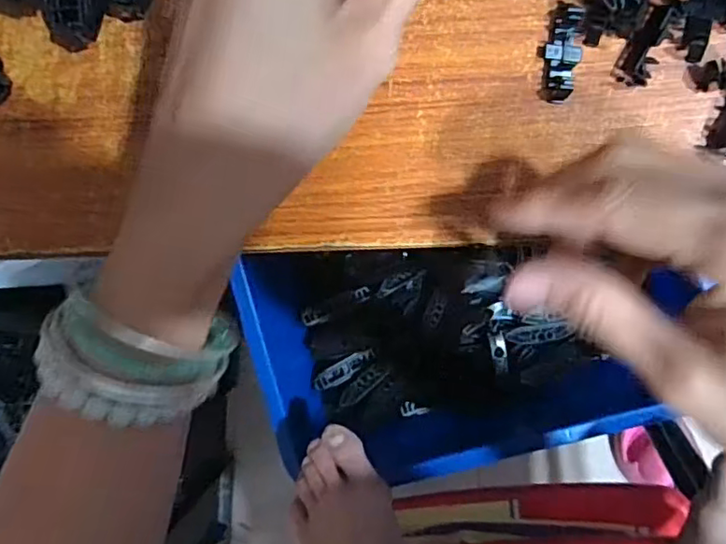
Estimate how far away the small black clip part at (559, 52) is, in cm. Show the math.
Endpoints: (573, 4), (548, 103)
Actual span ≈ 3.8 cm
Span in pixels = √((573 - 548)² + (103 - 4)²) = 102 px
Focal length ≈ 590 px
Distance = focal length × actual span / span in pixels = 590 × 3.8 / 102 = 22.0 cm
